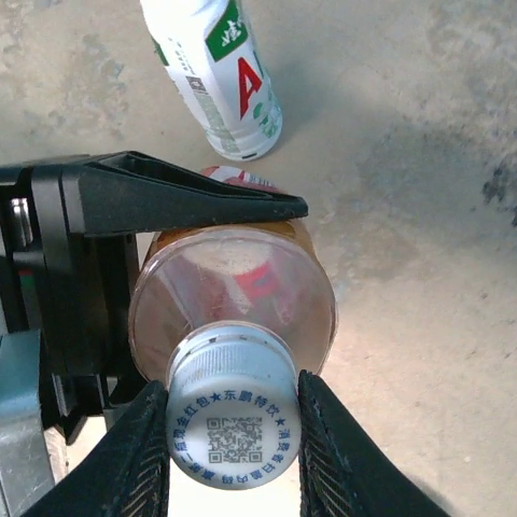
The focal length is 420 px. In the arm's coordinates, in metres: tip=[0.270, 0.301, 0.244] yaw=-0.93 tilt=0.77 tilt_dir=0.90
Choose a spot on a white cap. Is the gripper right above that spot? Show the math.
White cap: pixel (233, 406)
Where the gripper would land: (236, 399)
Offset right in the image: about 0.002 m
Offset up in the image: about 0.000 m
Image right, in the arm's axes = (cos(yaw), sin(yaw)) = (cos(-0.93), sin(-0.93)) = (0.598, -0.802)
Image up, in the arm's axes = (-sin(yaw), cos(yaw)) = (0.802, 0.598)
Move = offset right * image right + offset up * image up = 0.002 * (0.598, -0.802) + 0.000 * (0.802, 0.598) = (0.001, -0.002) m
New position = tip + move = (0.270, 0.301) + (0.001, -0.002) = (0.271, 0.299) m
Length of the move = sqrt(0.001^2 + (-0.002)^2) = 0.002 m
Lined up (within 0.02 m)? 0.002 < 0.02, so yes
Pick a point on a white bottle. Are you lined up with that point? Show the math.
White bottle: pixel (201, 37)
Where the gripper would land: (236, 399)
Offset right in the image: about -0.041 m
Offset up in the image: about 0.185 m
Image right, in the arm's axes = (cos(yaw), sin(yaw)) = (cos(-0.93), sin(-0.93)) = (0.598, -0.802)
Image up, in the arm's axes = (-sin(yaw), cos(yaw)) = (0.802, 0.598)
Move = offset right * image right + offset up * image up = -0.041 * (0.598, -0.802) + 0.185 * (0.802, 0.598) = (0.124, 0.144) m
New position = tip + move = (0.270, 0.301) + (0.124, 0.144) = (0.394, 0.445) m
Length of the move = sqrt(0.124^2 + 0.144^2) = 0.190 m
Lined up (within 0.02 m)? 0.190 >= 0.02, so no
